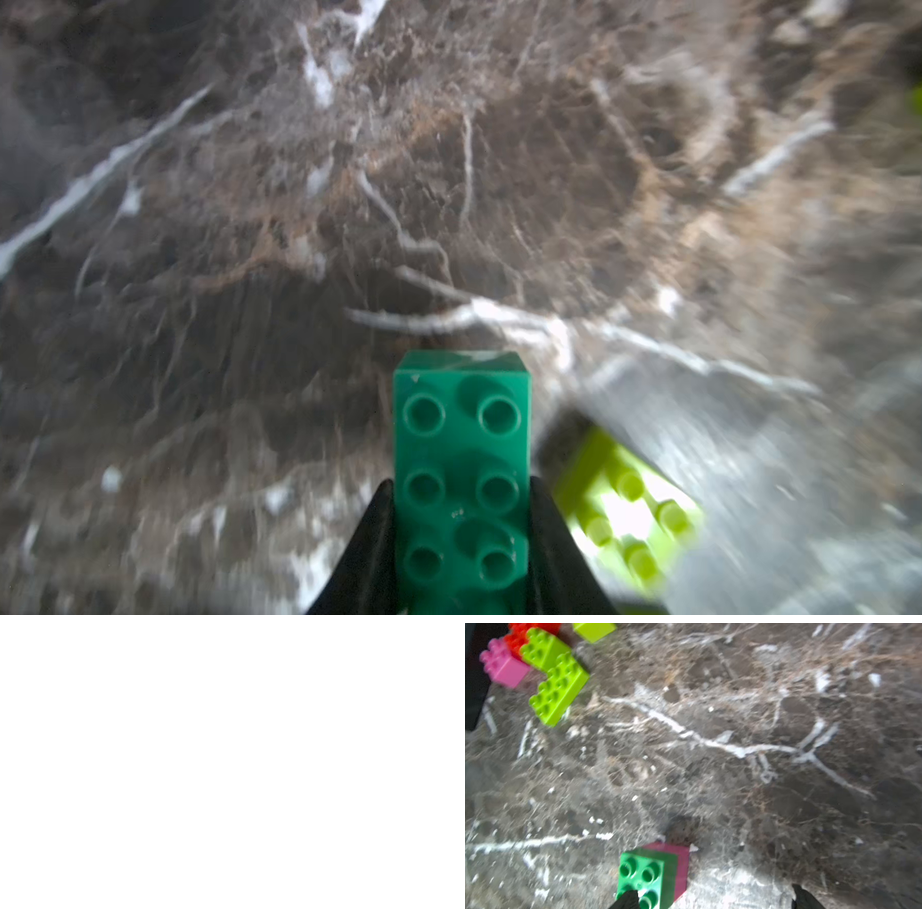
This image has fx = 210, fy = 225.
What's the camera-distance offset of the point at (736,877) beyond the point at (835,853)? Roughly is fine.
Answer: around 0.02 metres
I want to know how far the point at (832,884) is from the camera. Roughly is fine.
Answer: around 0.12 metres
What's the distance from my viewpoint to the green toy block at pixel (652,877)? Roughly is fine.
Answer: around 0.12 metres
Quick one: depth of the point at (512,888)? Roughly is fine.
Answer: around 0.23 metres
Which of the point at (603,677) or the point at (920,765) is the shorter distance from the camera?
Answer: the point at (920,765)
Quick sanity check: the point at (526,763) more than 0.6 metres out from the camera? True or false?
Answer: false
